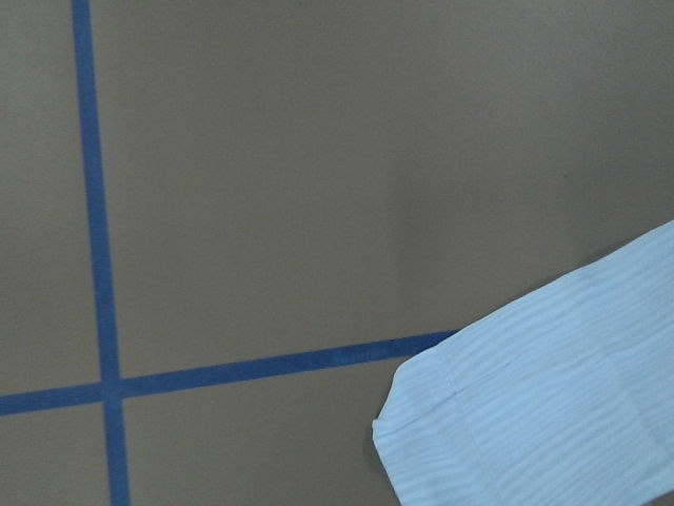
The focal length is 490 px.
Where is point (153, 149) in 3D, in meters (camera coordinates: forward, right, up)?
(0.265, -0.100, 0.058)

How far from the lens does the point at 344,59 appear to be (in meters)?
0.275

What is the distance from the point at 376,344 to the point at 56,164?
19.6cm

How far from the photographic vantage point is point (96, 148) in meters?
0.264

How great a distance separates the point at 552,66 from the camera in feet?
0.921

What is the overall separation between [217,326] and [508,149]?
0.187 m

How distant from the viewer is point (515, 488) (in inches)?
10.02

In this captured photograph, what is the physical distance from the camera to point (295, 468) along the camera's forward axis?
0.254m

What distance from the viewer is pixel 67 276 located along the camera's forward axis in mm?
257

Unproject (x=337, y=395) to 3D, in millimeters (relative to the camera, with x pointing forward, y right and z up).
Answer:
(258, 0, -74)

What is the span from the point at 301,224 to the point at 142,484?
15.7cm

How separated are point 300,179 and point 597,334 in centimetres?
18.2

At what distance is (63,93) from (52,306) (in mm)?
115

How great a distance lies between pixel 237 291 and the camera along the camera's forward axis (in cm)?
26.1

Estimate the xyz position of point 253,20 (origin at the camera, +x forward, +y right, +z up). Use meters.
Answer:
(0.275, -0.047, 0.132)

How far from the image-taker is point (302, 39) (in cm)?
27.5

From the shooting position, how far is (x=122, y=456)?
0.822 feet

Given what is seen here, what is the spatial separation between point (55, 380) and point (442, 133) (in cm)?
24.5
